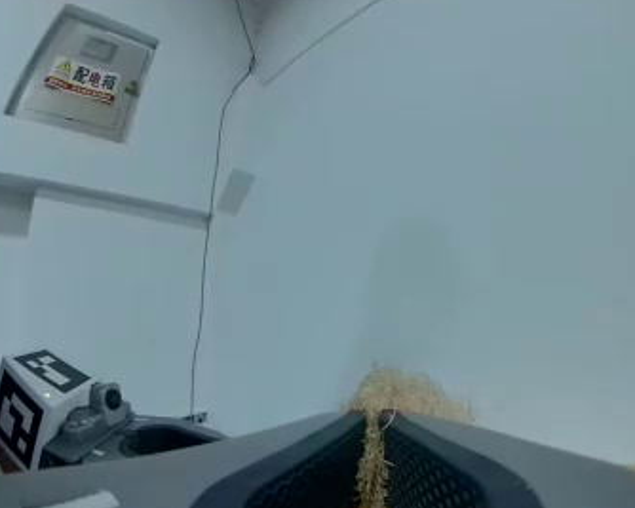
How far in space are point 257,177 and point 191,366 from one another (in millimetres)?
807

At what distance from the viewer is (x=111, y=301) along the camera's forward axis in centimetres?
94.5

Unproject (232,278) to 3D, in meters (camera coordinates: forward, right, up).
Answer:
(1.260, -0.373, -0.106)

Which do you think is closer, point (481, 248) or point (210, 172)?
point (481, 248)

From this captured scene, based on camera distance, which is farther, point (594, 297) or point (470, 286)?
point (470, 286)

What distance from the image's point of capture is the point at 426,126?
0.661 meters

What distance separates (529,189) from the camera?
1.536 ft

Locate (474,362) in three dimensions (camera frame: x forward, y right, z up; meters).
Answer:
(0.505, 0.318, -0.225)

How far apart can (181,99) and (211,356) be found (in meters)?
1.120

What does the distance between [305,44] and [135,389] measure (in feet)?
5.018

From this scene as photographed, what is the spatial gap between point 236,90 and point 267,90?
17.2 cm

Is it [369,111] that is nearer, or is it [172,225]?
[369,111]

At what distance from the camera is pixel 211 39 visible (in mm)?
1312

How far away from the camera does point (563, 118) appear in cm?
42.1

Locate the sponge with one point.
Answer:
(396, 400)

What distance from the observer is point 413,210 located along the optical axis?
661 millimetres

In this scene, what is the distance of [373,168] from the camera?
2.519ft

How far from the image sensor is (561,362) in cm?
38.3
